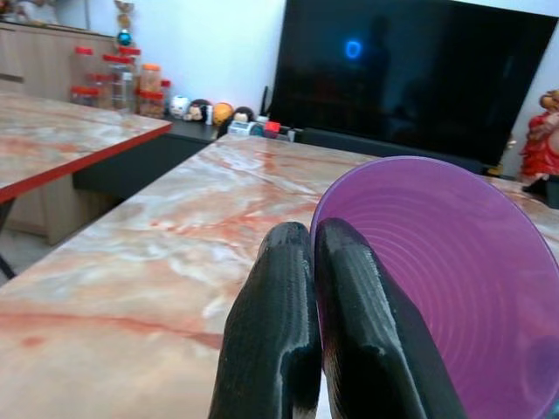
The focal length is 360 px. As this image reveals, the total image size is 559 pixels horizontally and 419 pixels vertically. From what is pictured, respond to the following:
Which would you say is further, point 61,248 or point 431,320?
point 61,248

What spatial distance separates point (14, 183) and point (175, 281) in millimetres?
328

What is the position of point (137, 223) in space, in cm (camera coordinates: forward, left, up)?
(42.4, 17.3, -1.4)

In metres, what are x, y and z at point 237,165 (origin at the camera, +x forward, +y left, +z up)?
(0.687, 0.086, 0.089)

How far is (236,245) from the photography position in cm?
40.4

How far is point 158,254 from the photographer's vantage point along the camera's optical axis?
0.37 metres

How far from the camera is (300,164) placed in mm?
751

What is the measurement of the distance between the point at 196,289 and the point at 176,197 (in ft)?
0.72

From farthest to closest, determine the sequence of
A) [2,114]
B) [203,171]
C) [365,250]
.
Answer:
[2,114] > [203,171] > [365,250]

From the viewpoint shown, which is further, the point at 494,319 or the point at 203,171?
the point at 203,171

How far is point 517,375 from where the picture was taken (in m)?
0.10

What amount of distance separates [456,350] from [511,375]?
2.0cm

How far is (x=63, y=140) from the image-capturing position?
0.69m

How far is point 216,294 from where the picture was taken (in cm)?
32.0

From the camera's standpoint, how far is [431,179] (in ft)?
0.40

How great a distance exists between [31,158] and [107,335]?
0.46 m

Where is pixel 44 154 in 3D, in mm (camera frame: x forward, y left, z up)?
(600, 404, 96)

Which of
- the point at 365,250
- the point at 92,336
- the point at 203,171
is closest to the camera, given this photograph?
the point at 365,250

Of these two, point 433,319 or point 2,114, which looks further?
point 2,114

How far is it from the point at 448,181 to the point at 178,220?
1.223ft

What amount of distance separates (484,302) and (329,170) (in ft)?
2.06

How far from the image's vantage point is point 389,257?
0.466 ft

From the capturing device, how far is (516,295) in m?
0.11
